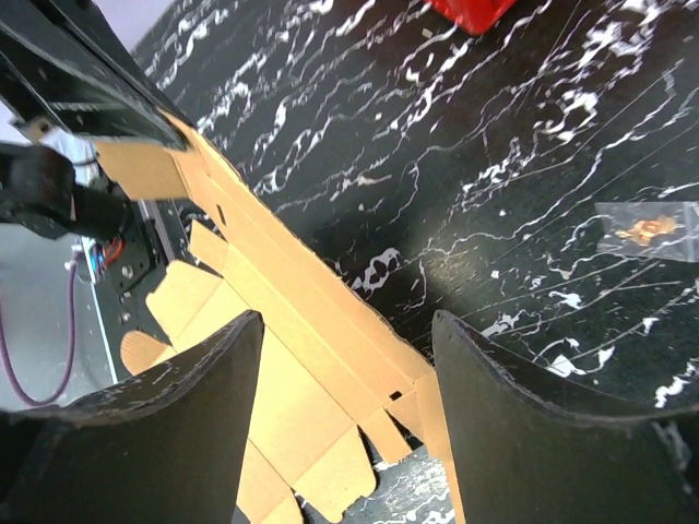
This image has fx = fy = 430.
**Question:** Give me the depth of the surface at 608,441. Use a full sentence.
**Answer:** The surface at 608,441 has a depth from the camera of 0.048 m.

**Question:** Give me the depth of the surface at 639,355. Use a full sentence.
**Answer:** The surface at 639,355 has a depth from the camera of 0.274 m.

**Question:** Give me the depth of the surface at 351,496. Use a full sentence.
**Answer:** The surface at 351,496 has a depth from the camera of 0.344 m.

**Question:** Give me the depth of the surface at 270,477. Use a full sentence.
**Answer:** The surface at 270,477 has a depth from the camera of 0.380 m.

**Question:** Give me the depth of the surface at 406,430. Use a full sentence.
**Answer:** The surface at 406,430 has a depth from the camera of 0.336 m.

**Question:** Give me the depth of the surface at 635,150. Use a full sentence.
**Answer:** The surface at 635,150 has a depth from the camera of 0.299 m.

